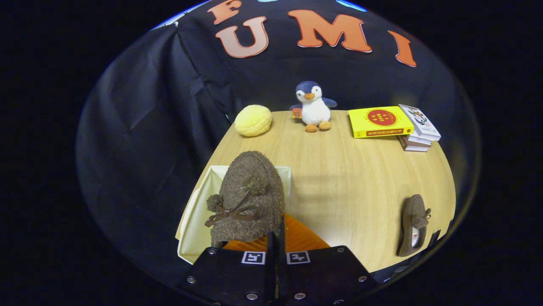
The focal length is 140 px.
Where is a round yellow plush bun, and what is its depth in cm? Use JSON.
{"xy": [253, 119], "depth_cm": 53.0}
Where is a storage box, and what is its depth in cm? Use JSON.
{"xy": [195, 233], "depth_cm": 21.1}
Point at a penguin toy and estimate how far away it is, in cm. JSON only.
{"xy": [315, 104], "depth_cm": 48.5}
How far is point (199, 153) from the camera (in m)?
0.923
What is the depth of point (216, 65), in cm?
62.8
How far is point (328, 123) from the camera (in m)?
0.511
